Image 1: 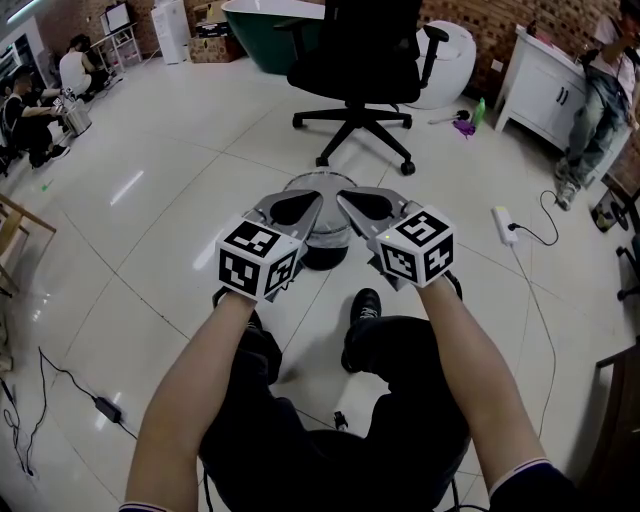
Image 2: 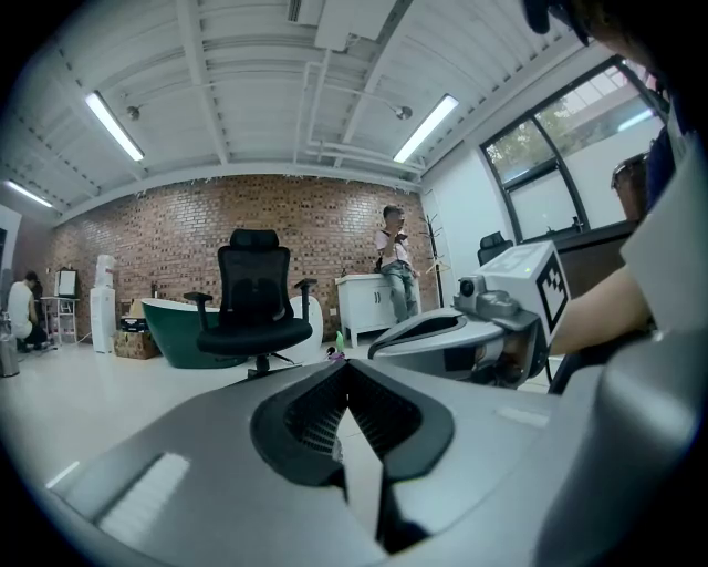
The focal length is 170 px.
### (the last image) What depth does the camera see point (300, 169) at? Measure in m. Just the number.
2.26

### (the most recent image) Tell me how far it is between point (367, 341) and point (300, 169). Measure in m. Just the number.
2.65

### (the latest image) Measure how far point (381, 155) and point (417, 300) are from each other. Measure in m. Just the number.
2.25

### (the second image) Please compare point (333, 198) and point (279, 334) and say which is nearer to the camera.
point (279, 334)

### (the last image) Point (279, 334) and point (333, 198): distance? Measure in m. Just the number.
2.32

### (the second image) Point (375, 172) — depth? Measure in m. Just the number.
2.78

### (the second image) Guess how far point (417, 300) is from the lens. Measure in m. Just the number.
1.89

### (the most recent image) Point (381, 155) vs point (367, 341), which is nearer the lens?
point (367, 341)

